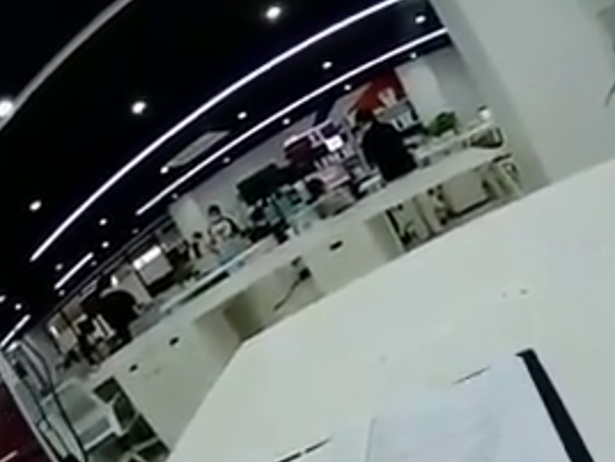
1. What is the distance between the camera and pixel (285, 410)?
2.4 feet
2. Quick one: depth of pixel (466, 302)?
2.3 feet
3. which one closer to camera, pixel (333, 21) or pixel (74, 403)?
Pixel (74, 403)
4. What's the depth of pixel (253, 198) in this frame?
20.1 feet
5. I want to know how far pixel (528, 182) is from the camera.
9.9 feet
